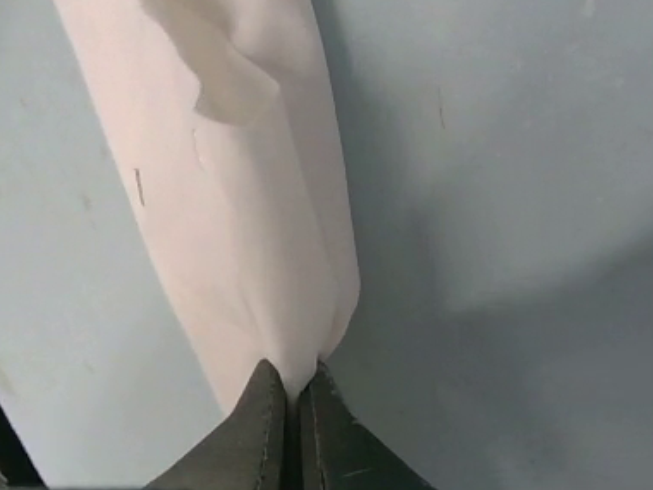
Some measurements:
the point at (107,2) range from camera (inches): 6
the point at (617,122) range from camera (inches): 5
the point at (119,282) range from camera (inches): 8
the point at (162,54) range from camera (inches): 6
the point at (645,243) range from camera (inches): 5
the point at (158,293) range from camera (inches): 8
